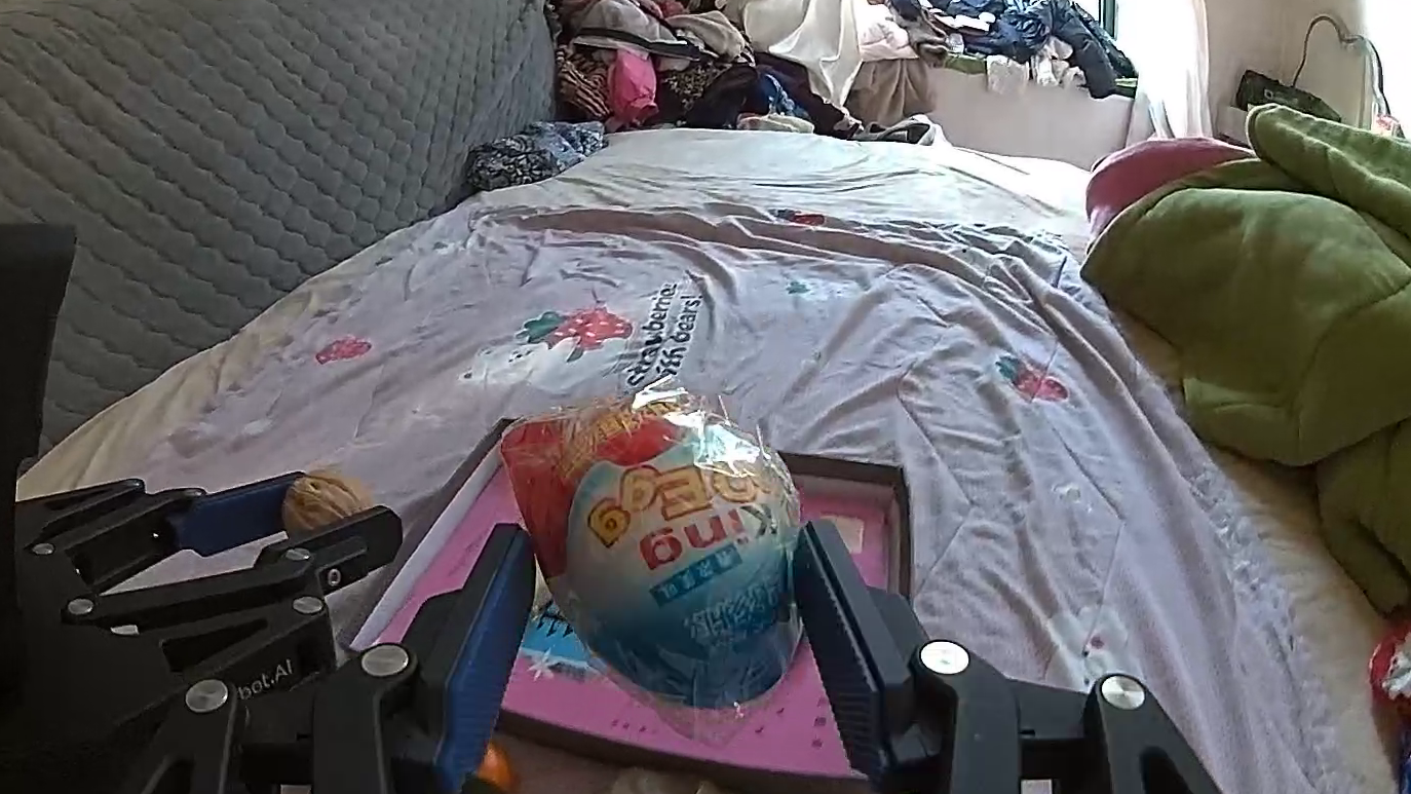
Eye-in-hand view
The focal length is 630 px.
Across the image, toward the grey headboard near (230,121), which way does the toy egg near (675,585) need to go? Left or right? left
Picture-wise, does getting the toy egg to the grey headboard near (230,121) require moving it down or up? up
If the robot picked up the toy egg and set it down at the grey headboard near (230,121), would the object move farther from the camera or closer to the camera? farther
